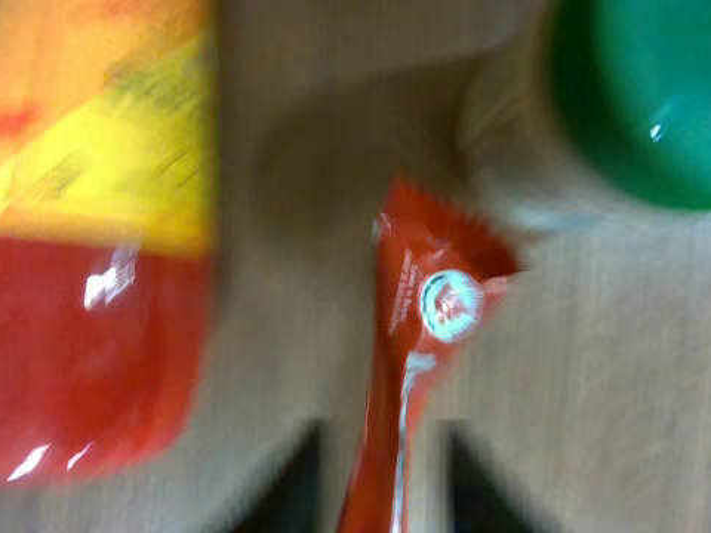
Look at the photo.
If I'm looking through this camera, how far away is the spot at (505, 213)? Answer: About 158 mm.
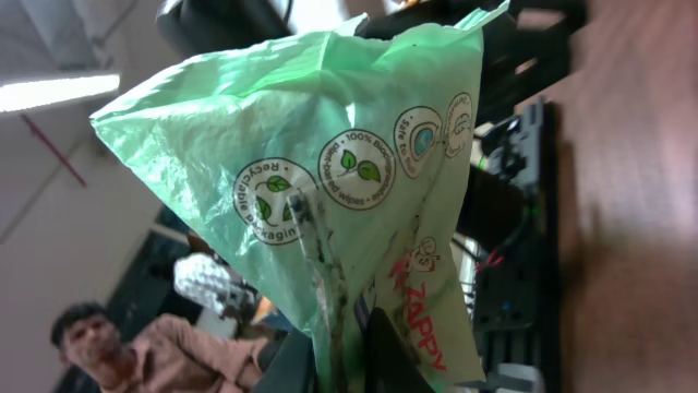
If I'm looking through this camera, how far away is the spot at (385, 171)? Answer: About 77 mm.
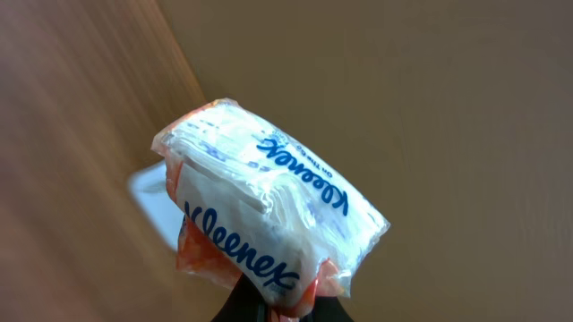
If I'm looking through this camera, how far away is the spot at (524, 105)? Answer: About 255 mm.
